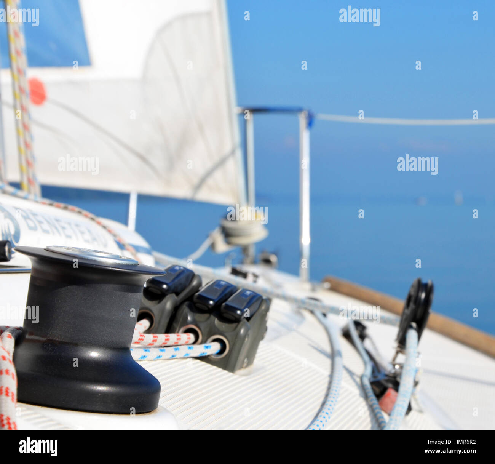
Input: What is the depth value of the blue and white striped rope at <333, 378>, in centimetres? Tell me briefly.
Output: The camera is separated from the blue and white striped rope at <333, 378> by 112.0 centimetres.
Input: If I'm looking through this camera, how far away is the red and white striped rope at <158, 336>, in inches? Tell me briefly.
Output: The red and white striped rope at <158, 336> is at a depth of 36.6 inches.
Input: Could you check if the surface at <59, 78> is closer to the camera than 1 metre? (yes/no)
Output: no
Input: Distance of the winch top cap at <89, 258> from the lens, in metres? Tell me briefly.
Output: The winch top cap at <89, 258> sits 0.738 metres from the camera.
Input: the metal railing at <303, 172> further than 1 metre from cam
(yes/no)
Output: yes
